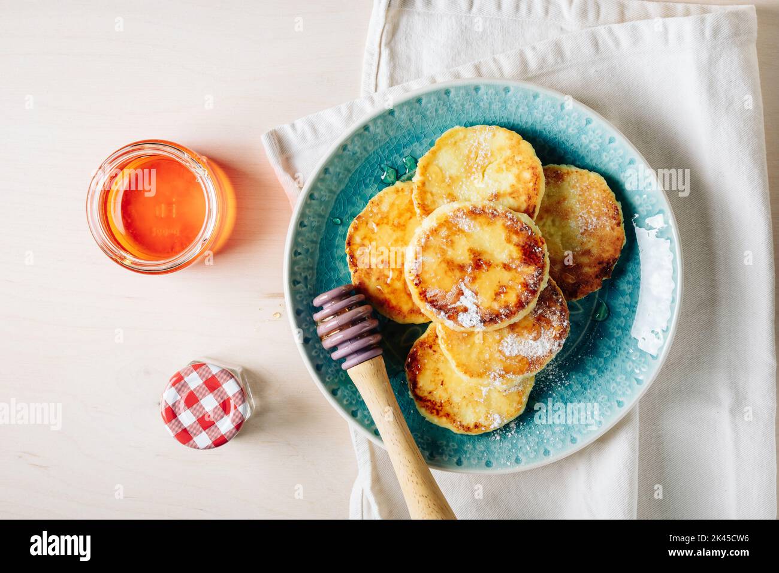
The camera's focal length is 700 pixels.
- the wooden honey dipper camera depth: 35.4 centimetres.
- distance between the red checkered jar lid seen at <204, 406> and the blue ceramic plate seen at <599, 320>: 22.5 centimetres.
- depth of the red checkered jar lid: 39.7 centimetres.
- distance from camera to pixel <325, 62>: 40.8 centimetres.
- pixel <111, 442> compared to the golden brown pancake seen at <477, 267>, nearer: The golden brown pancake seen at <477, 267>.
